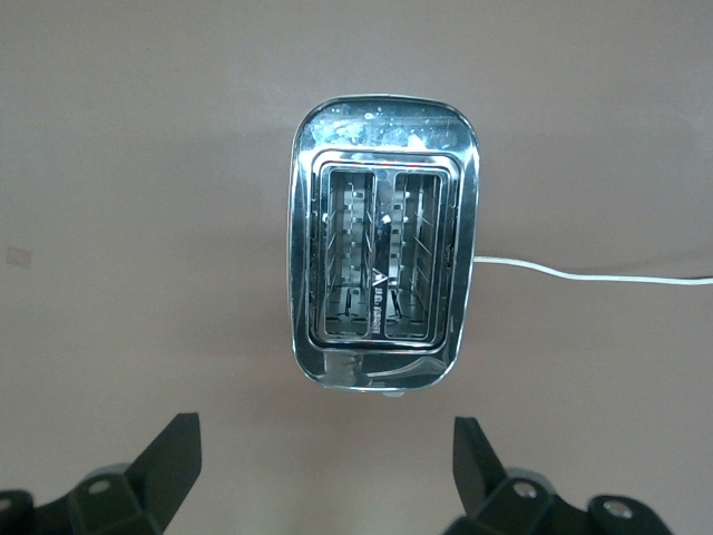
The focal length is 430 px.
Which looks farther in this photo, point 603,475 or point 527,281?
point 603,475

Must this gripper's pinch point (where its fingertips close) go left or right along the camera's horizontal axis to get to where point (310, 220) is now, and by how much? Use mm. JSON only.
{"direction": "left", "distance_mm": 29}

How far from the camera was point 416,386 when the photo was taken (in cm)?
38.5

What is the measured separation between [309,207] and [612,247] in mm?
410

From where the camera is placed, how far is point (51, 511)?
105 millimetres

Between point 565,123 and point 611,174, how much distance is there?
86mm

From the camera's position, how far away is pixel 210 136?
1.668 ft

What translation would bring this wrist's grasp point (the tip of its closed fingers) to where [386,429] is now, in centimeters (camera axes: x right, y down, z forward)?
(4.8, 16.2, 43.2)

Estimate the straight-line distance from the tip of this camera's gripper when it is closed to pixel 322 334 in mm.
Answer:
211

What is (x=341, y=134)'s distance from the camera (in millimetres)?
334

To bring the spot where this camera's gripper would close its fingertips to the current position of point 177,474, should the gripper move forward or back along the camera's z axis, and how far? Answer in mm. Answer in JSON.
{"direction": "back", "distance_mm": 30}

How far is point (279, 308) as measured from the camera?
21.88 inches

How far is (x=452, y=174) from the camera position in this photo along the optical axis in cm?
34.2

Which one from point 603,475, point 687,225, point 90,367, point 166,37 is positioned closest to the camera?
point 166,37

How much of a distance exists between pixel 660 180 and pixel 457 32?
0.305 metres

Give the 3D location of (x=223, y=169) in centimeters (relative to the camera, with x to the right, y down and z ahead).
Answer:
(-16.4, -11.9, 51.7)

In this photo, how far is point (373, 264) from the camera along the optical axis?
0.360 meters

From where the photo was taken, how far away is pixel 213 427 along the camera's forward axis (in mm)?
593

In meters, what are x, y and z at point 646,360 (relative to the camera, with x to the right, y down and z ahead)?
(0.387, 0.123, 0.575)

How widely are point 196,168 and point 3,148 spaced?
23.0cm

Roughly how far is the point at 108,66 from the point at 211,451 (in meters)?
0.509

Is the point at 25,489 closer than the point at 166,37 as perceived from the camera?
No

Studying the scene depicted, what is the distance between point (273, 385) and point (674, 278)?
54.2cm

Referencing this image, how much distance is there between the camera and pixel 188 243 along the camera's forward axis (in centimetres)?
53.7

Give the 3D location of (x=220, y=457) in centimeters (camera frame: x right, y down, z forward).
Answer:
(-19.6, 26.5, 60.3)

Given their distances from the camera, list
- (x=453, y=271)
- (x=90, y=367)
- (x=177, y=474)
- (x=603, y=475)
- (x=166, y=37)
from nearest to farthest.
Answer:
(x=177, y=474) < (x=453, y=271) < (x=166, y=37) < (x=90, y=367) < (x=603, y=475)

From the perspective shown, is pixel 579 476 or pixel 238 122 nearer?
pixel 238 122
